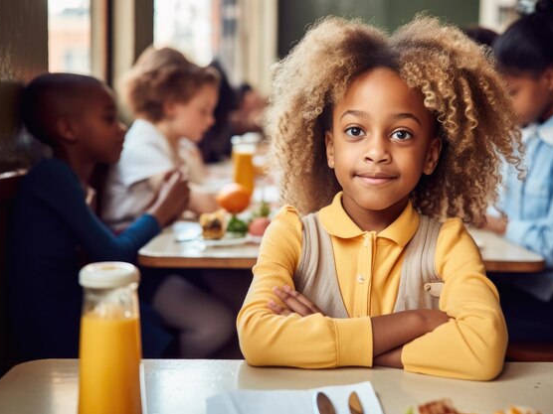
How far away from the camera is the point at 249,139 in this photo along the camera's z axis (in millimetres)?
4362

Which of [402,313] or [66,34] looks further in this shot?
[66,34]

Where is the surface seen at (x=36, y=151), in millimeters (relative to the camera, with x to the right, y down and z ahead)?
(-708, -164, 2316)

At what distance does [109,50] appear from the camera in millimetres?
4182

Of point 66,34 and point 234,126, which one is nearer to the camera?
point 66,34

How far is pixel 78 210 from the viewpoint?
2.15 m

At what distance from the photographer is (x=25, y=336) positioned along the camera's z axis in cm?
207

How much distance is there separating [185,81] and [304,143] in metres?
1.92

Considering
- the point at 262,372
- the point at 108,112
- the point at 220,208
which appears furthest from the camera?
the point at 220,208

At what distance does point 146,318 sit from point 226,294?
674 millimetres

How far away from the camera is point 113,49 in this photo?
420 cm

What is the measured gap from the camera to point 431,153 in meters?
1.52

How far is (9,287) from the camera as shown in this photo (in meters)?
2.05

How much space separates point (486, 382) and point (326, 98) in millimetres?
637

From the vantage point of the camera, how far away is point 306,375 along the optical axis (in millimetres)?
1203

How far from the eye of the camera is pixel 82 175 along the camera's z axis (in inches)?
96.5

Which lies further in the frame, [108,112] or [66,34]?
[66,34]

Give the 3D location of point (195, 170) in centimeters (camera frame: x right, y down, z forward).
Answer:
(-41, -19, 397)

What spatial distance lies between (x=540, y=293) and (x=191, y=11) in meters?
4.31

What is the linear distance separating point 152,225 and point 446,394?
61.6 inches

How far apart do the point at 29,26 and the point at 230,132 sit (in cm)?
359

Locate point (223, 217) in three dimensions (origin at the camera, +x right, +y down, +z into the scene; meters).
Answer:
(-0.16, 0.03, 2.41)

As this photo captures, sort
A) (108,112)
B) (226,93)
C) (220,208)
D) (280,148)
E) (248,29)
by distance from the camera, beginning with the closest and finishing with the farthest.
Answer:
(280,148) → (108,112) → (220,208) → (226,93) → (248,29)
